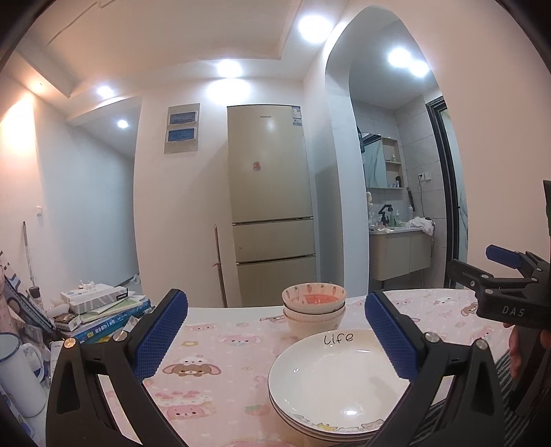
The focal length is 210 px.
Along the optical axis, the spot at <132, 234> is offset behind the spot at <316, 339> by 3.02 meters.
The spot at <148, 137> sits 1.62 meters from the camera.
Relative to the camera, the spot at <286, 75> sits at a depth of 1.78 meters.
Along the camera's viewing axis, the spot at <117, 177> is 2.86 meters out.
Straight-line distance, the spot at <148, 137> to the spot at <286, 75>: 1.51 meters.
